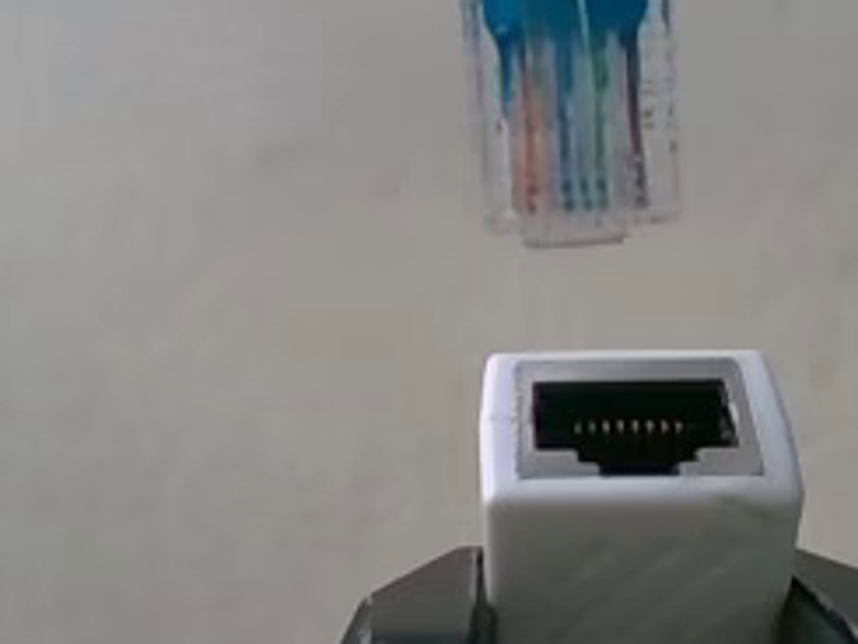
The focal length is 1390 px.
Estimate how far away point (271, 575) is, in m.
0.114
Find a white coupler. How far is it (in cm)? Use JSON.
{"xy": [635, 596], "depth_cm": 8.8}
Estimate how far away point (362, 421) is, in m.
0.123
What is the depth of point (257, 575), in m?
0.114
